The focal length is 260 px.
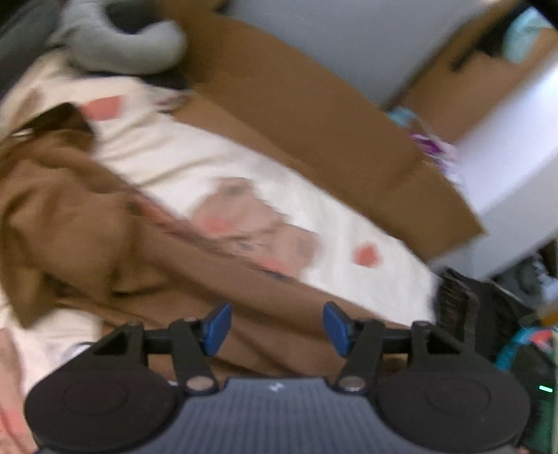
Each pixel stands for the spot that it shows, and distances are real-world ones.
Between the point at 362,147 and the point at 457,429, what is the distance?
55.0cm

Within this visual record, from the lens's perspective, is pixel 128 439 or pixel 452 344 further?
pixel 452 344

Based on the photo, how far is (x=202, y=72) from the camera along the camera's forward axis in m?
0.520

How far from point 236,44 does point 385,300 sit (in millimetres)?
639

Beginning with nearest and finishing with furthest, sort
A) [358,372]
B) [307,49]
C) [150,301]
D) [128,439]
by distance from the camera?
1. [128,439]
2. [358,372]
3. [150,301]
4. [307,49]

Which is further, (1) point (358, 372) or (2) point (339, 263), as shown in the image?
(2) point (339, 263)

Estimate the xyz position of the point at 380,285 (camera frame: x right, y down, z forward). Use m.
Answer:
(0.214, 0.082, 0.485)

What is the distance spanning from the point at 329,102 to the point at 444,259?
0.498 m

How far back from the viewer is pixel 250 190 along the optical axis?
43.3 cm

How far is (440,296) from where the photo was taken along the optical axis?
0.518 m

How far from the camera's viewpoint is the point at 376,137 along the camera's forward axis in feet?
1.554

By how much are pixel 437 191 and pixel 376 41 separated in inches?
13.47

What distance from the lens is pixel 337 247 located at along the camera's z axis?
474 mm

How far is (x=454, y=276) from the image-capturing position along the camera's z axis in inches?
19.95

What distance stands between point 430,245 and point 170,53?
740mm

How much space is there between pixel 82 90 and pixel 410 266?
0.778 metres

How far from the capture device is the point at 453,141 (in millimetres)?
625

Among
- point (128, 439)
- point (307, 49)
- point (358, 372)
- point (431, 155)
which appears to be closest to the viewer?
point (128, 439)

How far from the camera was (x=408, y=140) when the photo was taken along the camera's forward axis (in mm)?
444

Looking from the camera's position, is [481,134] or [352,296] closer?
[352,296]

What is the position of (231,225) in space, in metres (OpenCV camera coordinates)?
(-0.065, -0.028, 0.381)

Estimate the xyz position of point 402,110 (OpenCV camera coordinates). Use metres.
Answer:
(0.306, -0.320, 0.497)

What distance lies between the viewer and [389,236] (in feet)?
1.875
